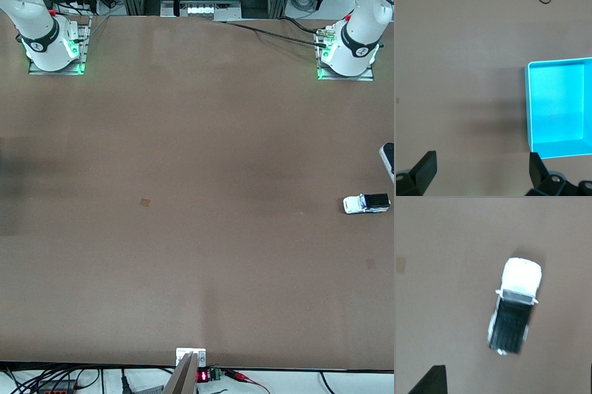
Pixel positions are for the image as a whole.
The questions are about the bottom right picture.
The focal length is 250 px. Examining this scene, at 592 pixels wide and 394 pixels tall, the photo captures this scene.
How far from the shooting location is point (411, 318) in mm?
381

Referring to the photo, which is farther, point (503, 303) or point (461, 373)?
point (461, 373)

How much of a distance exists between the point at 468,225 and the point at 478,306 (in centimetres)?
11.6

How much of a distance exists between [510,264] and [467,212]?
93 millimetres

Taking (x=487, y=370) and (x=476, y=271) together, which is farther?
(x=487, y=370)

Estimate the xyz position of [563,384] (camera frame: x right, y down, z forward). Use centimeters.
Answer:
(11.1, 14.2, 38.8)

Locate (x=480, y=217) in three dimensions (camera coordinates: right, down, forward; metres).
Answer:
(-0.019, -0.109, 0.340)

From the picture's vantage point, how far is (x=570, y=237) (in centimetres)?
33.5

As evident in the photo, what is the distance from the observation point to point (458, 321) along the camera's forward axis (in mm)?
377

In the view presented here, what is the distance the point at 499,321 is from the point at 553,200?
0.604 feet

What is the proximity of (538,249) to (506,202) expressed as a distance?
80 millimetres

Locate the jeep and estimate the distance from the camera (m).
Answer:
(514,307), 0.329 m

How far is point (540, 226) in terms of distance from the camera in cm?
33.5

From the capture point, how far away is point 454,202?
1.108 ft

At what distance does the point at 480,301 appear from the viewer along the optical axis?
0.367m

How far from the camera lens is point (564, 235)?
335mm

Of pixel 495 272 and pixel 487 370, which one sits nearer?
pixel 495 272

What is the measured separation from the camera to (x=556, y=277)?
35.0 cm
